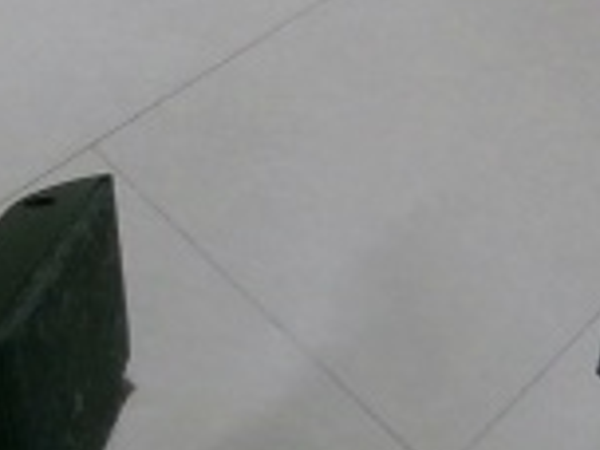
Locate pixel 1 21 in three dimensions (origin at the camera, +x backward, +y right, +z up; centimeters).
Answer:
(-19.1, -6.4, 4.3)

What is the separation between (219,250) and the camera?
16.2 cm

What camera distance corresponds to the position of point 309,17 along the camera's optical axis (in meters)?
0.20

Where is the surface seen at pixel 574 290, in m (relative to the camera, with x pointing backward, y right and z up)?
(-0.162, 0.052, -0.013)

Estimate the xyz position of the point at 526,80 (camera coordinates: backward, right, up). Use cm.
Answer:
(-19.2, 5.0, 3.1)

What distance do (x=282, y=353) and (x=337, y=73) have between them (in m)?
0.07

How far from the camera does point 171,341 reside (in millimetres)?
150

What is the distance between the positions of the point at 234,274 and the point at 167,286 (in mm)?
12

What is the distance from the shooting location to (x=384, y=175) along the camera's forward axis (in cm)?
17.5

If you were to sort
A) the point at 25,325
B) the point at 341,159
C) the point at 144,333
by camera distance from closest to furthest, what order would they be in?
the point at 25,325, the point at 144,333, the point at 341,159

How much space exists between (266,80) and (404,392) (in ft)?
0.25

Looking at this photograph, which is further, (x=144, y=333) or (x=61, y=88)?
(x=61, y=88)

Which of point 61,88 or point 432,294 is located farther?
point 61,88

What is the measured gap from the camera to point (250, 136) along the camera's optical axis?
17.8cm

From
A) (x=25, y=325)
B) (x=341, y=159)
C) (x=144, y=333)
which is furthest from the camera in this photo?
(x=341, y=159)

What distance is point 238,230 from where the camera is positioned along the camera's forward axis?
165 millimetres

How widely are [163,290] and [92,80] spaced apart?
5.3 centimetres

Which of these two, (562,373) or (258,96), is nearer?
(562,373)

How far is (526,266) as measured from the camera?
0.17 m

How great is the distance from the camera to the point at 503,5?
0.674ft

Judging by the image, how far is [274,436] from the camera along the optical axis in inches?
5.56

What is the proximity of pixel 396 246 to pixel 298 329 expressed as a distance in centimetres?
2.6

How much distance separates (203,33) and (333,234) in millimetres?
58
